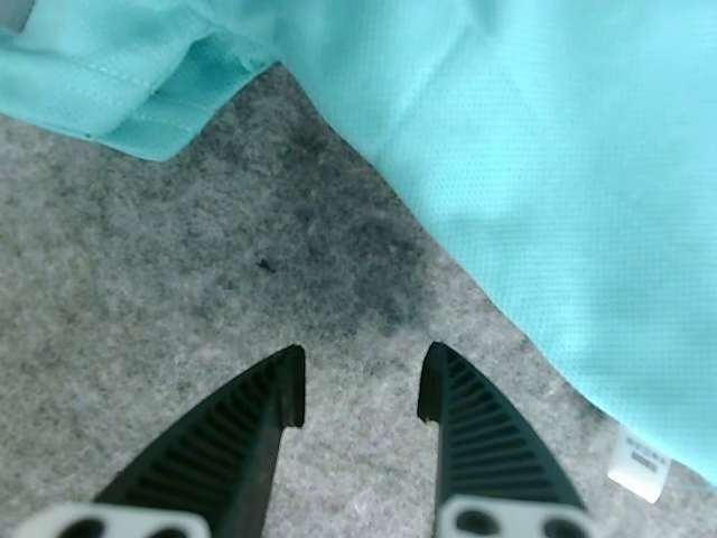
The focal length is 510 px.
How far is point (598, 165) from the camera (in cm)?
13.6
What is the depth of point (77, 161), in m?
0.136
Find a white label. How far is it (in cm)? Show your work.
Location: (639, 462)
Opposite edges: (613, 451), (664, 482)
Apparent size = sqrt((664 - 613)^2 + (482 - 451)^2) = 60 px
True size: about 1.6 cm
Depth = focal length * true size / apparent size = 510 * 1.6 / 60 = 13.6 cm
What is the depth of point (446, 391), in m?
0.107
